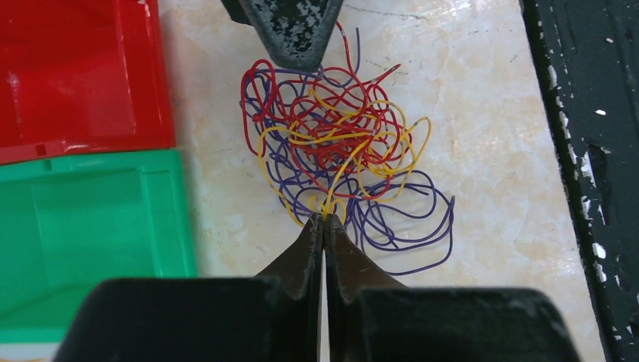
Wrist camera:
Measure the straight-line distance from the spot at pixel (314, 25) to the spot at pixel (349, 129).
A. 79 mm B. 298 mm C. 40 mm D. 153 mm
D.

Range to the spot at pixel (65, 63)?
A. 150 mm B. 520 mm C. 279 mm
C.

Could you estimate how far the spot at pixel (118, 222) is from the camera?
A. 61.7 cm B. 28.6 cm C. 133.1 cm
B.

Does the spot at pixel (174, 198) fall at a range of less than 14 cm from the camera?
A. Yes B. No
B.

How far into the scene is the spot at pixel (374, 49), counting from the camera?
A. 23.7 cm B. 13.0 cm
A.

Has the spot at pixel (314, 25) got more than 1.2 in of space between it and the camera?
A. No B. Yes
B.

